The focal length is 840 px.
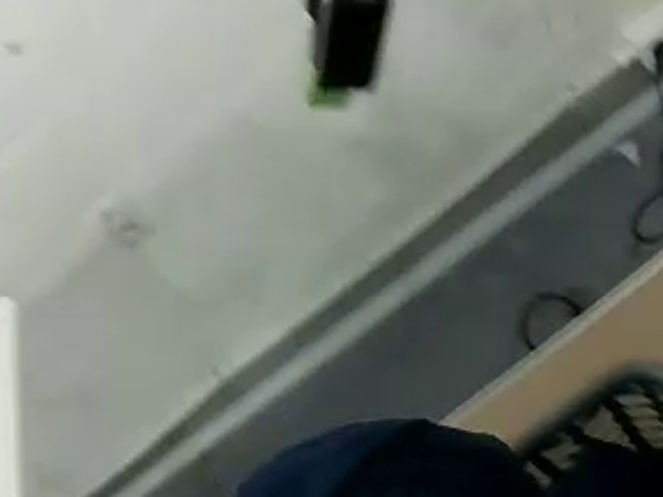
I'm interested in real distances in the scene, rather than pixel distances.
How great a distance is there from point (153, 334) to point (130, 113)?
0.526m

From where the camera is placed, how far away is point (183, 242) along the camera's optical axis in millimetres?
1585

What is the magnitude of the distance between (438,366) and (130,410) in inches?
28.13

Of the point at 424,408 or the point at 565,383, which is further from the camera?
the point at 424,408

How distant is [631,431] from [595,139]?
4.687 ft

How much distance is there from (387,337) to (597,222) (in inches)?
19.53

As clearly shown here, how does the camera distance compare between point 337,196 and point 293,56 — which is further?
point 337,196

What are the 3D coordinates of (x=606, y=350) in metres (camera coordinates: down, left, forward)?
(0.056, -0.156, 0.451)

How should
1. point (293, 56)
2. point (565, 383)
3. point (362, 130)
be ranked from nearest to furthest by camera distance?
point (565, 383) < point (293, 56) < point (362, 130)

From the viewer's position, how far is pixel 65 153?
1385 millimetres

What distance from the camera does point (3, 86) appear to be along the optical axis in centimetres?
127.2

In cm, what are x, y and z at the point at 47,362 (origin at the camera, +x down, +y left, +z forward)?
(23.1, 59.7, 166.7)

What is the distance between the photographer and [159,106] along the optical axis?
1.389m

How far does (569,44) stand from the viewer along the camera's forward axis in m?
1.549

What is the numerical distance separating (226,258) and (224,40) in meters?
0.468

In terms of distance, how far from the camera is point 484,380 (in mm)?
1540

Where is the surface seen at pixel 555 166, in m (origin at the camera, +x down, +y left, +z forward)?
(-0.174, -0.462, 1.680)

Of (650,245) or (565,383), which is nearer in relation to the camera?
(565,383)

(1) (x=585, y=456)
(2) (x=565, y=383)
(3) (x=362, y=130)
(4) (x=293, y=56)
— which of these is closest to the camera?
(1) (x=585, y=456)

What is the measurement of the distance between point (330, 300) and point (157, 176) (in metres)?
0.503

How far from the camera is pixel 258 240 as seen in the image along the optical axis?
163.4 cm

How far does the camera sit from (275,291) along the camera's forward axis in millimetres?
1735

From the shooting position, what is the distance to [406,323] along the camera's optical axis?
5.673ft
